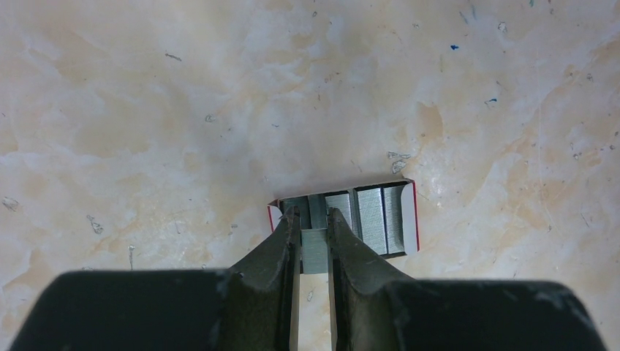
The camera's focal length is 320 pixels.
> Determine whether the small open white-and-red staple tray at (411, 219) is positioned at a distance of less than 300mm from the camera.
Yes
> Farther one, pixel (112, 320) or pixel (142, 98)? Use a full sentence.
Of the two, pixel (112, 320) and pixel (142, 98), the farther is pixel (142, 98).
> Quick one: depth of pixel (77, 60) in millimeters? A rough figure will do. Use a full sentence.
Along the camera's viewing axis, pixel (77, 60) is 138mm out.
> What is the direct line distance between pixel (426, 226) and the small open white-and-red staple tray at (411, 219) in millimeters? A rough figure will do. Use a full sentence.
The distance separating pixel (426, 226) and the small open white-and-red staple tray at (411, 219) is roughly 18mm.
